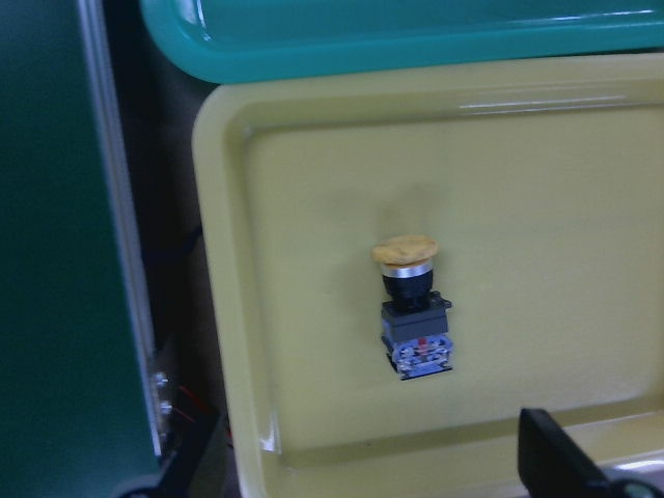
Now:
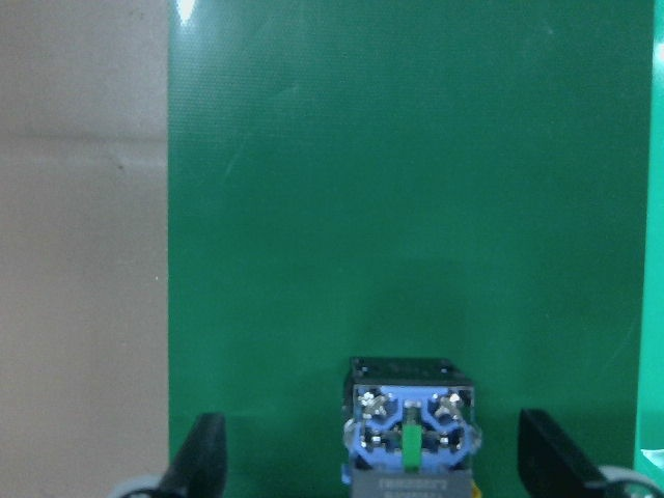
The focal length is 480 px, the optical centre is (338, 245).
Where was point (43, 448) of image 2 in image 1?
out of view
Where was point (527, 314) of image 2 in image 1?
out of view
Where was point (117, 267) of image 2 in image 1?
out of view
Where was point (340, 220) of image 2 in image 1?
out of view
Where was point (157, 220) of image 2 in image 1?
out of view
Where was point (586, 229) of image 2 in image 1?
out of view
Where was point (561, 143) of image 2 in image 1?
out of view
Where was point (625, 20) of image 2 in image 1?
out of view
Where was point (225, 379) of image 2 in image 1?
out of view
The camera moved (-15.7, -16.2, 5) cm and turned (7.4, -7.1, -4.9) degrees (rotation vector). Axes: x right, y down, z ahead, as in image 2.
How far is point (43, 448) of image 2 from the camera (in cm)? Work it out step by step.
Same point in image 1: out of view, so can't triangulate
Estimated depth ≈ 22.4 cm
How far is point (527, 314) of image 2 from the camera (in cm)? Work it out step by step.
Same point in image 1: out of view, so can't triangulate
Estimated depth ≈ 15.0 cm
